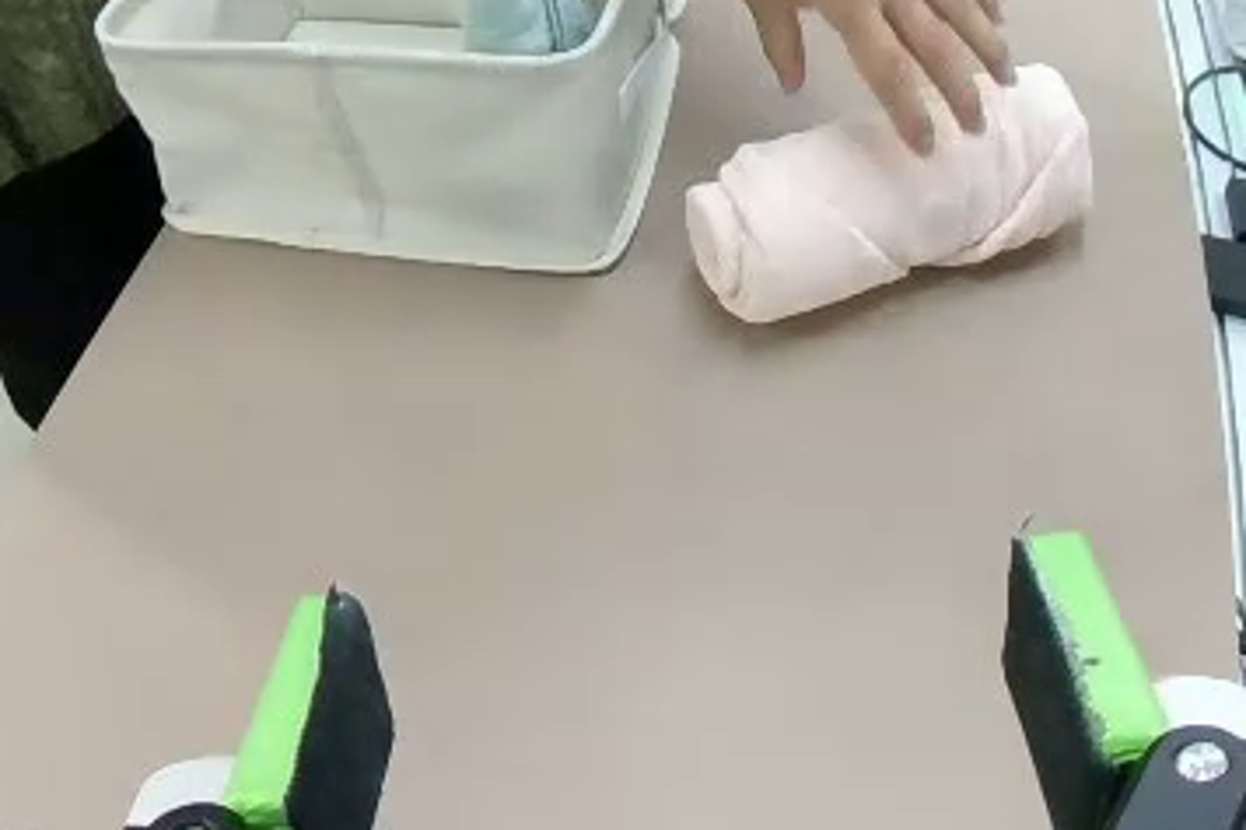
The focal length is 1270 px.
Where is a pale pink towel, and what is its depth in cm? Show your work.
Position in the image: (813, 218)
Edge pixels: (869, 116), (912, 267)
Size in pixels = √((912 − 869)² + (267 − 116)²) = 157 px
Actual size ≈ 7.9 cm
Depth = focal length × actual size ÷ size in pixels = 1270 × 7.9 ÷ 157 = 63.9 cm
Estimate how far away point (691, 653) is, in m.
0.517
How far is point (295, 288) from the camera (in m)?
0.687
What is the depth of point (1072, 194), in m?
0.628
